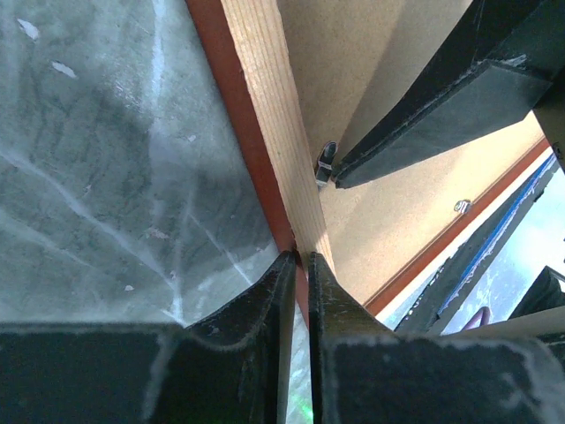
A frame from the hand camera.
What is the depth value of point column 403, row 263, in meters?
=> Its depth is about 0.230 meters.
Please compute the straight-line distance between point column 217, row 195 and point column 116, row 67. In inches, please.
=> It's about 2.0 inches.
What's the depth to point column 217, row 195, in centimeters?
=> 13.0 centimeters or so.
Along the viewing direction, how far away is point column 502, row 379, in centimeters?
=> Maybe 2.9 centimeters.
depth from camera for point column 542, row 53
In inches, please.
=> Depth: 3.7 inches.
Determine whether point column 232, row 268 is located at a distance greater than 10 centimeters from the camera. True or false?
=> True.
